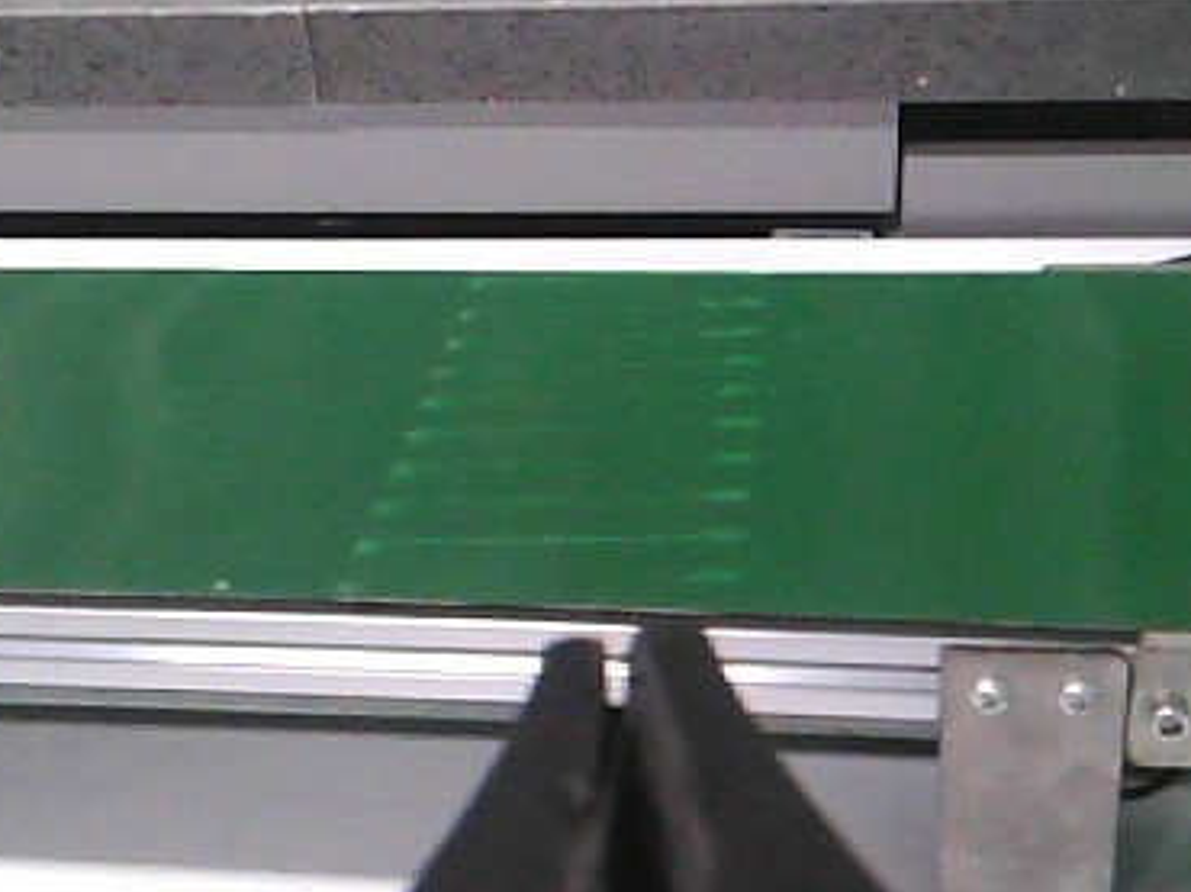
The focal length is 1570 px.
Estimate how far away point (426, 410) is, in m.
0.383
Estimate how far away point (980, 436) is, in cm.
35.5
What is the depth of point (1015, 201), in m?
0.618
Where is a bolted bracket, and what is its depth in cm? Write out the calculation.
Position in the image: (1031, 716)
Opposite edges: (941, 787), (1118, 787)
Size in pixels = 1118 - 941 = 177 px
Real size ≈ 3.3 cm
Depth = focal length * real size / size in pixels = 1570 * 3.3 / 177 = 29.3 cm
